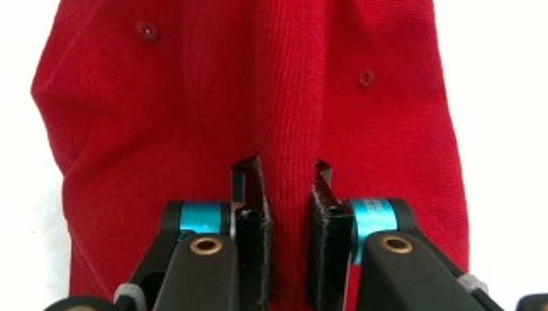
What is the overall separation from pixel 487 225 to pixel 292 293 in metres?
0.140

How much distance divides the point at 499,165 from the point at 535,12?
11.0 cm

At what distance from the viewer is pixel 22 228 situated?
16.8 centimetres

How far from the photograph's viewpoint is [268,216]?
0.086 meters

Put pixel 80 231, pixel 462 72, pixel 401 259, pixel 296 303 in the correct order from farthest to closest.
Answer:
pixel 462 72, pixel 80 231, pixel 296 303, pixel 401 259

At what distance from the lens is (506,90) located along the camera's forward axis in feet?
0.719

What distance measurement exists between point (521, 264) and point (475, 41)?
12.7cm

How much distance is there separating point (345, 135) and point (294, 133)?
0.247 ft

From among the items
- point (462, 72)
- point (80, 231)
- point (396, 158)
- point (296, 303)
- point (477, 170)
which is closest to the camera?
point (296, 303)

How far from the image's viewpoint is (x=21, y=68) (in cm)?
20.0

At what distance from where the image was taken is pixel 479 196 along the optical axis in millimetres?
195

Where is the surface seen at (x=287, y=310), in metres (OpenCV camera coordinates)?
(0.003, 0.039, 0.091)

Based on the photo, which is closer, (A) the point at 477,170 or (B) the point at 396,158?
(B) the point at 396,158

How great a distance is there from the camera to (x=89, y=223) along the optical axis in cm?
13.7

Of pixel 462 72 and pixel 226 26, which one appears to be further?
pixel 462 72

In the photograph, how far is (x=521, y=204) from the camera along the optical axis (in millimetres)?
195

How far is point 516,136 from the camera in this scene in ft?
0.685

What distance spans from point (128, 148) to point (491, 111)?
0.191 m

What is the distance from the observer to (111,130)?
0.142 metres

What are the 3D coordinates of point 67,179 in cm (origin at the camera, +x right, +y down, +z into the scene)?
(-8.5, 1.0, 14.3)

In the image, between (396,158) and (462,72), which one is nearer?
(396,158)

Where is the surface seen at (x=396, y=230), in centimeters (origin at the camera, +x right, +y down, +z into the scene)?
(2.7, 1.7, 8.3)

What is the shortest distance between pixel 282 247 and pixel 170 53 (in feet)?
0.284
